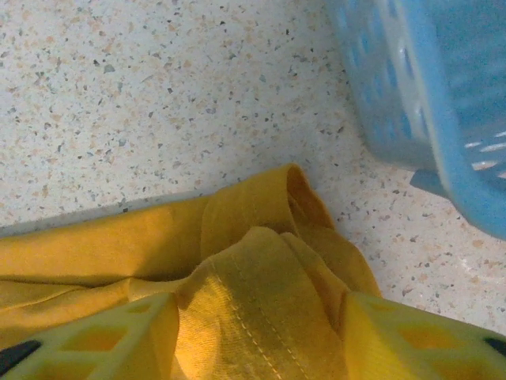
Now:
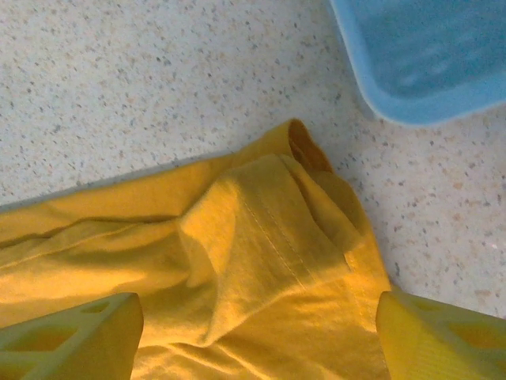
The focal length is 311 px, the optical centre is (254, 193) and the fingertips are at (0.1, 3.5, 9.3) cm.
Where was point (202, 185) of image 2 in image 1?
[161, 238]
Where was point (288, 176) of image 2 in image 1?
[301, 275]
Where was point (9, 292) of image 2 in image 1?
out of view
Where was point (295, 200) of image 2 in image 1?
[311, 313]
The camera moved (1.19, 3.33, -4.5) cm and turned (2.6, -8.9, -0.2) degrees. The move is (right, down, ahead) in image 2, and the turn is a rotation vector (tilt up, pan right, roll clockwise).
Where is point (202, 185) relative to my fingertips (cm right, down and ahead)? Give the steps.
Same point in image 1: (161, 238)
Lens distortion: small
Corrected for the turn = (161, 238) rotated by (-2.6, 8.9, 0.2) degrees = (211, 251)
Disparity in y = 251 - 185 = 66 px
Pixels from centre = 251 - 193 = 58 px
Depth = (focal length · move down - pixels from centre · move ahead) / disparity = (311 · 3.33 - 58 · (-4.5)) / 66 = (1035.63 - (-261)) / 66 = 1296.63 / 66 = 19.6 cm
Right of the camera = (x - centre x) · depth / focal length = (202 - 254) · 19.6 / 311 = -3.3 cm
Down from the camera = (y - centre y) · depth / focal length = (185 - 193) · 19.6 / 311 = -0.5 cm
From the fingertips = (right, down, depth) - fingertips = (-3.3, -0.5, 19.6) - (0.1, 3.5, 9.3) = (-3.4, -4.0, 10.3) cm
Between the fingers? no
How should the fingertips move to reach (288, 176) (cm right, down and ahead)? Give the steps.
Same point in image 1: (301, 275)
Lens distortion: small
Corrected for the turn = (301, 275) rotated by (-2.6, 8.9, 0.2) degrees = (353, 294)
Disparity in y = 294 - 176 = 118 px
Pixels from centre = 294 - 193 = 101 px
Depth = (focal length · move down - pixels from centre · move ahead) / disparity = (311 · 3.33 - 101 · (-4.5)) / 118 = (1035.63 - (-454.5)) / 118 = 1490.13 / 118 = 12.6 cm
Right of the camera = (x - centre x) · depth / focal length = (288 - 254) · 12.6 / 311 = 1.4 cm
Down from the camera = (y - centre y) · depth / focal length = (176 - 193) · 12.6 / 311 = -0.7 cm
From the fingertips = (right, down, depth) - fingertips = (1.4, -0.7, 12.6) - (0.1, 3.5, 9.3) = (1.3, -4.2, 3.3) cm
Between the fingers? no
